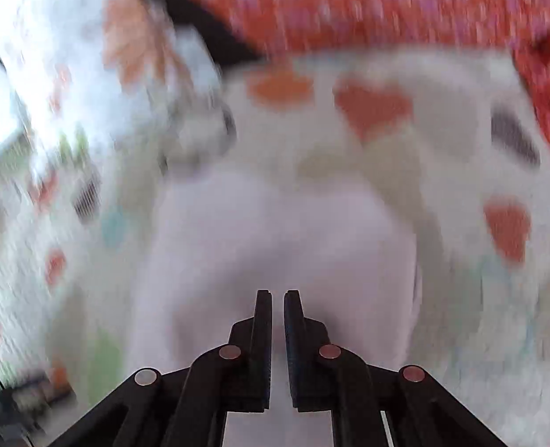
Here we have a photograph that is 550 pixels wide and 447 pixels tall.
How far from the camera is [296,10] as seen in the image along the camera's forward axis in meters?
0.275

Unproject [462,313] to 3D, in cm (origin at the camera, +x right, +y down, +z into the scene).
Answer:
(14.0, 6.6, 15.9)

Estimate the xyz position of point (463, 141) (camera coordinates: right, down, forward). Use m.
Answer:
(0.179, -0.079, 0.205)

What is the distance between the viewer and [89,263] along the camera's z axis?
0.880 ft

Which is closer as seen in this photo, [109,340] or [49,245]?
[109,340]

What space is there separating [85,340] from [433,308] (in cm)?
33.4

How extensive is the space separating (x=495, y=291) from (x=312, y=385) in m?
0.186

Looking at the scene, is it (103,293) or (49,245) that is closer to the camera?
(103,293)

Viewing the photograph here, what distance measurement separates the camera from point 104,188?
12.32 inches

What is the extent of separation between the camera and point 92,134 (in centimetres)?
33.3

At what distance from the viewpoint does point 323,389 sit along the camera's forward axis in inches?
2.55

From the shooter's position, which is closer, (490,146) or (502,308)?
(502,308)

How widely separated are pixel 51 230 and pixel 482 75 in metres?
0.656

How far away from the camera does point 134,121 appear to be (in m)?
0.330

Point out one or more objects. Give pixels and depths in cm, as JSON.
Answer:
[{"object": "white floral pillow", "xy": [110, 54], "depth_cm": 24.7}]

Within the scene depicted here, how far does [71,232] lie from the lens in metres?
0.306

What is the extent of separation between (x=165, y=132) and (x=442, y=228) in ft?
1.065

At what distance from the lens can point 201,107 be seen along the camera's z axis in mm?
312
